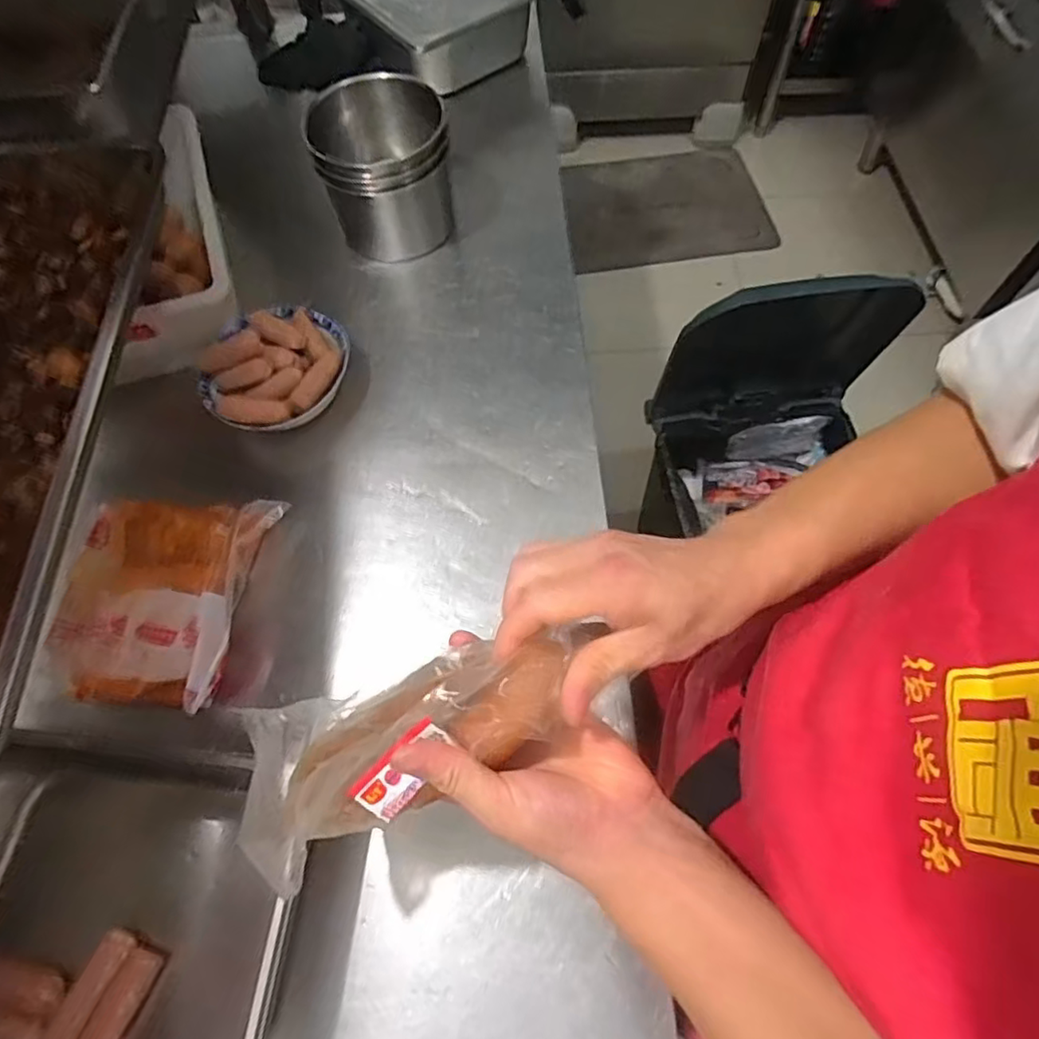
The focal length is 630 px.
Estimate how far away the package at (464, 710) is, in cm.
37.8
